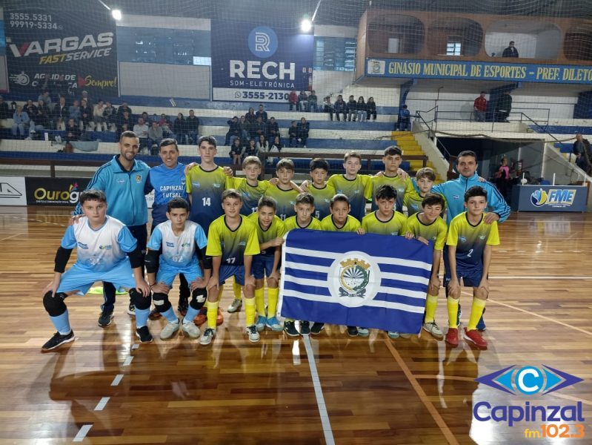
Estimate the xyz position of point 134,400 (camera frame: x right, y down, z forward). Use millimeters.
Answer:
(-1117, 1227, 2719)

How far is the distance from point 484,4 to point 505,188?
7752 millimetres

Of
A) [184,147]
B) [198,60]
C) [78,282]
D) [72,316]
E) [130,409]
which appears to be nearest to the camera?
[130,409]

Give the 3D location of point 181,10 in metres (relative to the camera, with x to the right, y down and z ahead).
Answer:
(-4.66, -8.64, 16.06)

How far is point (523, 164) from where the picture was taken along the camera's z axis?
15711 mm

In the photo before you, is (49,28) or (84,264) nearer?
(84,264)

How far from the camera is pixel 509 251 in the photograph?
7242 millimetres

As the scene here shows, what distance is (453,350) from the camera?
11.6 ft

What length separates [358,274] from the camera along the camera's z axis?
356 centimetres

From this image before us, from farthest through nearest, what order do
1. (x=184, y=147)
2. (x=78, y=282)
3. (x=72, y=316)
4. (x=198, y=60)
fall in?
(x=198, y=60) → (x=184, y=147) → (x=72, y=316) → (x=78, y=282)

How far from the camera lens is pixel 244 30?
15914 mm

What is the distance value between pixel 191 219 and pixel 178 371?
1613 millimetres

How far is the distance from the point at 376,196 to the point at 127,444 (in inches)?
113

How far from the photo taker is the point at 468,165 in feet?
12.8

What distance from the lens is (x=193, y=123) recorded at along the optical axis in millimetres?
14445

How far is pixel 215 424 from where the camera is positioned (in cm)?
249

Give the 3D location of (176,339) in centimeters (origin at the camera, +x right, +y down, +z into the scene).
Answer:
(-110, 107, 361)

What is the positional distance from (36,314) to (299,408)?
10.1 feet

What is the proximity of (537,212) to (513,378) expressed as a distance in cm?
1090

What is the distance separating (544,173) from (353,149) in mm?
7281

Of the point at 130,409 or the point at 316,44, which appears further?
the point at 316,44

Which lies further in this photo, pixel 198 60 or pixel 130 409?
pixel 198 60

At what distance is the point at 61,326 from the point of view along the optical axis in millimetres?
3477
